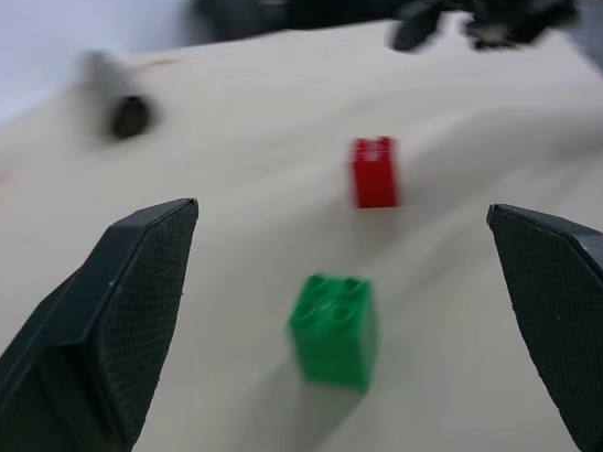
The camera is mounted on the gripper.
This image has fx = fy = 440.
| the red cube at (373,173) est. width | 3.0 cm. |
| the red cube at (373,173) end-to-end length | 5.2 cm. |
| the green cube at (336,329) or the red cube at (373,173) farther away | The red cube. |
